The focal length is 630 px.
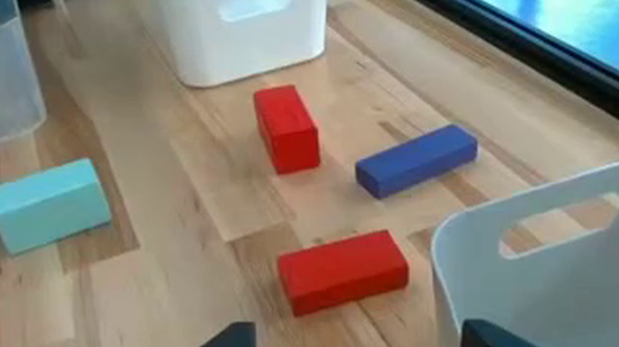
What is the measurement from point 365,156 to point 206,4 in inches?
6.58

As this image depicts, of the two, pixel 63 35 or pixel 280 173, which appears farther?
pixel 63 35

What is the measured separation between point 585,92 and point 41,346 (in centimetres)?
38.7

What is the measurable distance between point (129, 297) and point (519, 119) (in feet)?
0.928

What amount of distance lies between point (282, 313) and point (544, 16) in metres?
2.797

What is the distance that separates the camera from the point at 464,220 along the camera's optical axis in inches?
9.06

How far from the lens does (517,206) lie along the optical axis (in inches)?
9.32

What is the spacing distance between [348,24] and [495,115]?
196 millimetres

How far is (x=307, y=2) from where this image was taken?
0.493 meters

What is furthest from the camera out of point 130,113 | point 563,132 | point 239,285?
point 130,113

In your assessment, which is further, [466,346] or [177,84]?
[177,84]

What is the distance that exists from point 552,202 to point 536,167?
0.156 m

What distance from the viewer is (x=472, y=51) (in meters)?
0.527

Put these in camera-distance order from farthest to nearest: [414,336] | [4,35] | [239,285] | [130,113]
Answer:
[130,113] > [4,35] > [239,285] > [414,336]

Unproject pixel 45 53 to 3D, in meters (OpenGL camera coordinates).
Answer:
(-0.239, 0.108, -0.581)

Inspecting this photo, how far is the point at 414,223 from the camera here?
355 mm

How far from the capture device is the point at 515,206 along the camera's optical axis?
0.776 feet

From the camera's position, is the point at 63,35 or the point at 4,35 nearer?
the point at 4,35

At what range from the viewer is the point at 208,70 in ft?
1.655

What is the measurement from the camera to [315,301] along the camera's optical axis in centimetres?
30.1

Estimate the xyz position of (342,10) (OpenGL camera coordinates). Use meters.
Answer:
(0.032, 0.153, -0.614)

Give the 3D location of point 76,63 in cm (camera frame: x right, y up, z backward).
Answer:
(-20.4, 9.6, -56.1)

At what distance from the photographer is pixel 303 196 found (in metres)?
0.382
